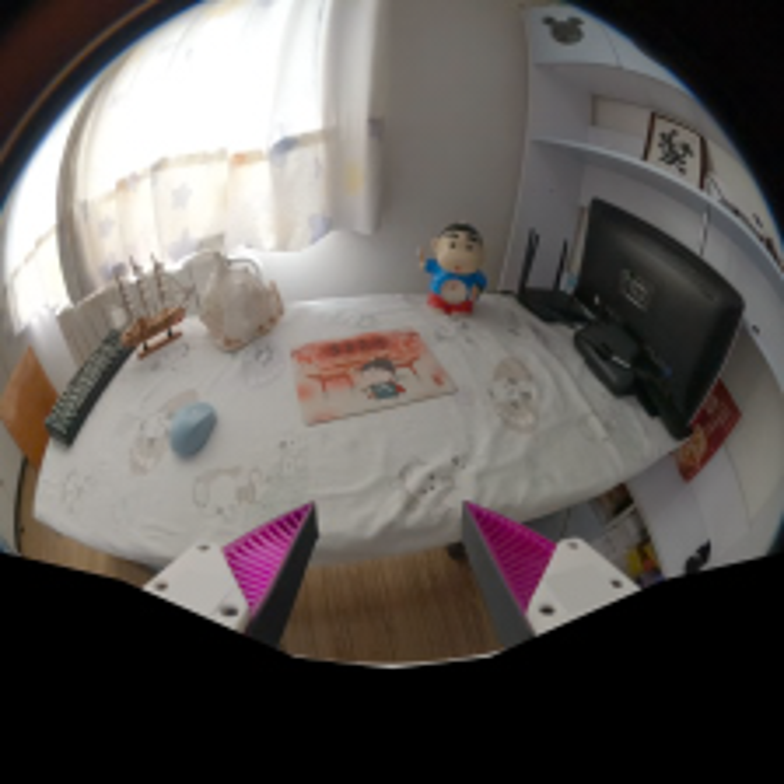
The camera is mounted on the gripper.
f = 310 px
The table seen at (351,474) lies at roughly 39.5 centimeters from the camera.
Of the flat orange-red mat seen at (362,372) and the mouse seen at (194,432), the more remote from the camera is the flat orange-red mat.
